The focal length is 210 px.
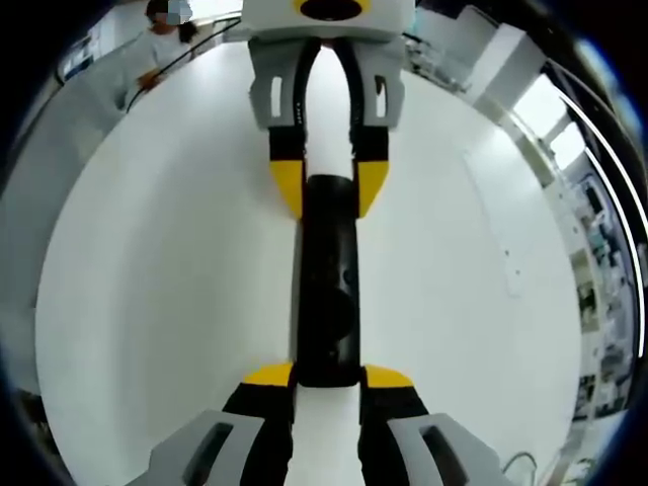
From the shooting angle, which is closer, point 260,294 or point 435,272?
point 260,294

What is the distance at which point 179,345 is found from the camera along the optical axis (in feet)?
0.354

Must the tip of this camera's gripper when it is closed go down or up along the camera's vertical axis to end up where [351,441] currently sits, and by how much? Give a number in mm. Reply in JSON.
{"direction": "down", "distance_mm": 72}

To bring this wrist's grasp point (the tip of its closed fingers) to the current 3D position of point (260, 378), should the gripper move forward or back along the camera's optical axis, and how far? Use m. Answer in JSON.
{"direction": "back", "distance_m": 0.046}

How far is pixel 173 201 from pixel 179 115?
15.3 centimetres

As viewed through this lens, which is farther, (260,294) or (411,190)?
(411,190)

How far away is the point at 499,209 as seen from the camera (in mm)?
255

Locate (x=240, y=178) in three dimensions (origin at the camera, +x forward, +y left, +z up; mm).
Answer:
(162, 72, 68)

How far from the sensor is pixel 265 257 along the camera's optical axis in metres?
0.144

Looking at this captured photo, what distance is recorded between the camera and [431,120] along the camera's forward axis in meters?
0.305

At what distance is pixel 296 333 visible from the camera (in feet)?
0.428

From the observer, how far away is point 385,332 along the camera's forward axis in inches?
5.65

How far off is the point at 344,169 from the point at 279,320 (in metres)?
0.147

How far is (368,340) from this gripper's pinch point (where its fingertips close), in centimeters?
2.1

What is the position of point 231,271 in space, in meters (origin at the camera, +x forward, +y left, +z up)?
(0.134, 0.063, -0.009)

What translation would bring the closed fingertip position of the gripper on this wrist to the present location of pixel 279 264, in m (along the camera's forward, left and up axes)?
(0.017, 0.043, 0.051)

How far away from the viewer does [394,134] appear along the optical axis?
242 millimetres

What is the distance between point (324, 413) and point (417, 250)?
150 mm

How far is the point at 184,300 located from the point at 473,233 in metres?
0.289

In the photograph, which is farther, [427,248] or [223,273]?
[427,248]

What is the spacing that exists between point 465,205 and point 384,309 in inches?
7.31

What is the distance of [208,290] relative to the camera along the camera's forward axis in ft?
0.414

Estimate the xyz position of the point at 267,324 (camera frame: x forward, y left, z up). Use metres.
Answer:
(0.128, 0.037, -0.041)

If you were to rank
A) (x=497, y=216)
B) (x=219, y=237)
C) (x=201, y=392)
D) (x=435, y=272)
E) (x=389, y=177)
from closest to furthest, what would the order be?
(x=201, y=392) → (x=219, y=237) → (x=435, y=272) → (x=389, y=177) → (x=497, y=216)

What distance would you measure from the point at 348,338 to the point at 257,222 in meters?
0.103

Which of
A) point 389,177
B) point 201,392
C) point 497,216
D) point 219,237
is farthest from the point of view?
point 497,216

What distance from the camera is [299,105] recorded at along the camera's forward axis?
10.4cm
